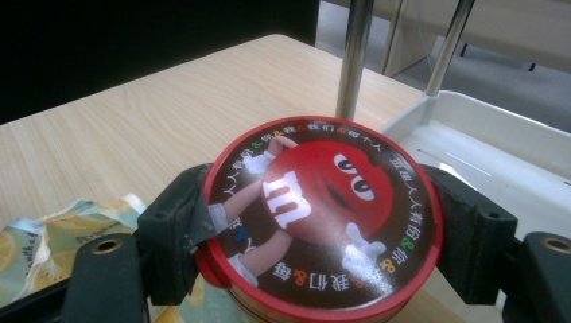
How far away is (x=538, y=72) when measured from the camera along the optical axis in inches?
71.97

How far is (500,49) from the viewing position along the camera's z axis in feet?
4.340

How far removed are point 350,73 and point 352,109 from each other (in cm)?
2.6

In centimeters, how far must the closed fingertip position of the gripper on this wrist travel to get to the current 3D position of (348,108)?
8.9

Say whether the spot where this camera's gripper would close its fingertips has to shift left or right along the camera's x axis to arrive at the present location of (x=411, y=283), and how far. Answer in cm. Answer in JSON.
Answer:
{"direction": "right", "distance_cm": 2.1}

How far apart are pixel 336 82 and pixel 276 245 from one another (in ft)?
1.450

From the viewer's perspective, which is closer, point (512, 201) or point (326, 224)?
point (326, 224)

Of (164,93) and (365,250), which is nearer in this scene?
(365,250)

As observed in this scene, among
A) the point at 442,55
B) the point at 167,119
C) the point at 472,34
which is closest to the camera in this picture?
the point at 442,55

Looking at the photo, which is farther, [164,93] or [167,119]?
[164,93]

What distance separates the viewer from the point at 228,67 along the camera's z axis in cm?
51.4

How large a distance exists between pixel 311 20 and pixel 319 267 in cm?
127.9

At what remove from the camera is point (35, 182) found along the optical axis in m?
0.317

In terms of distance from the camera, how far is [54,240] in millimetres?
210

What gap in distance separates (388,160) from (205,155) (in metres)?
0.289

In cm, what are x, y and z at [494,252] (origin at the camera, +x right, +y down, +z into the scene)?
(4.9, 2.1, 6.8)

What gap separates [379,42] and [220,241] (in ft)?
7.582

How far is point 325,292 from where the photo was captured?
6.5 centimetres

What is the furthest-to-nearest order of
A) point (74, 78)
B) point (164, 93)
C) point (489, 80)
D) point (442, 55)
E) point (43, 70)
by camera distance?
point (489, 80) > point (74, 78) > point (43, 70) > point (164, 93) > point (442, 55)

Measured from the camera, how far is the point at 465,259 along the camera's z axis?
0.072 m

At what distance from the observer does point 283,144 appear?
9.0cm

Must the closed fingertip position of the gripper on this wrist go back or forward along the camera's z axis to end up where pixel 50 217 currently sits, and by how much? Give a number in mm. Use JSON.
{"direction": "forward", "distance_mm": 109}

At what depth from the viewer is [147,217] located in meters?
0.065

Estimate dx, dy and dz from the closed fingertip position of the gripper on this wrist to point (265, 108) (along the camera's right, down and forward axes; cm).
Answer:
(-3.6, -8.3, 31.0)

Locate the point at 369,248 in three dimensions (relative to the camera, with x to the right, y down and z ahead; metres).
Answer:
(0.021, 0.021, 0.072)

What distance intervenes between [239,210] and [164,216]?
18mm

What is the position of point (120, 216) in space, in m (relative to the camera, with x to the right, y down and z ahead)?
(-0.100, 0.033, 0.177)
